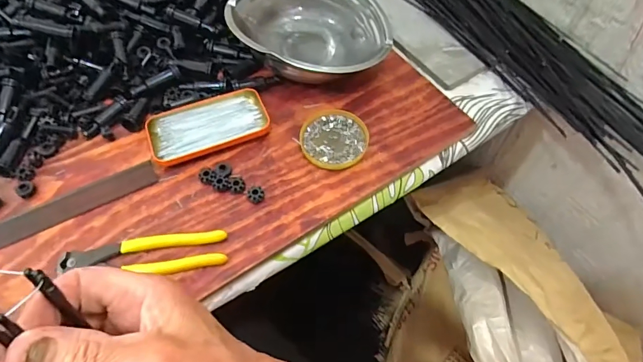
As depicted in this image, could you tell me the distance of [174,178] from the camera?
0.489 metres

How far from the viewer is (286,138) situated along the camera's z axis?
521 mm

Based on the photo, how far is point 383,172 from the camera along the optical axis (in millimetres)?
494

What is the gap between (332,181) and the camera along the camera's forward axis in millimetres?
488

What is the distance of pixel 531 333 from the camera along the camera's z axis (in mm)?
626

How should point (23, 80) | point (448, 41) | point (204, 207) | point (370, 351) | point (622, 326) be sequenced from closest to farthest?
point (204, 207), point (23, 80), point (448, 41), point (622, 326), point (370, 351)

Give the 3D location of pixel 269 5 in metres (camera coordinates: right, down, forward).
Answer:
(-0.072, -0.244, 0.572)

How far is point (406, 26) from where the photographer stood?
63.7 cm

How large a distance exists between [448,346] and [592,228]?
1.273 feet

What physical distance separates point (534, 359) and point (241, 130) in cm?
52.4

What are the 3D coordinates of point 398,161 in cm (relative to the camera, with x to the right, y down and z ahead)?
(9.5, -2.4, 50.6)

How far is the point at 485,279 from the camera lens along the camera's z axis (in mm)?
649

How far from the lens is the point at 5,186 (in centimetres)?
48.1

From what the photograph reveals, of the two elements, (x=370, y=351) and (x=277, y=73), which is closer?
(x=277, y=73)

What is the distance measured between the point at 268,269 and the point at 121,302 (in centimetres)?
24.8

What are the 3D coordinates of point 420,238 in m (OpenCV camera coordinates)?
(0.231, 0.134, 0.964)

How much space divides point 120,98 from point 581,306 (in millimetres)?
713

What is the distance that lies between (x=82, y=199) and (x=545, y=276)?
26.22 inches

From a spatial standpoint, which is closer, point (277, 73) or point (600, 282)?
point (277, 73)

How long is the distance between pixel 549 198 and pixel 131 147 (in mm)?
760

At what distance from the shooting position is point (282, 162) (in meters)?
0.503

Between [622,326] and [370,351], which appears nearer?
[622,326]

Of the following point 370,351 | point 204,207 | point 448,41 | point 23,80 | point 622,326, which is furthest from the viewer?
point 370,351
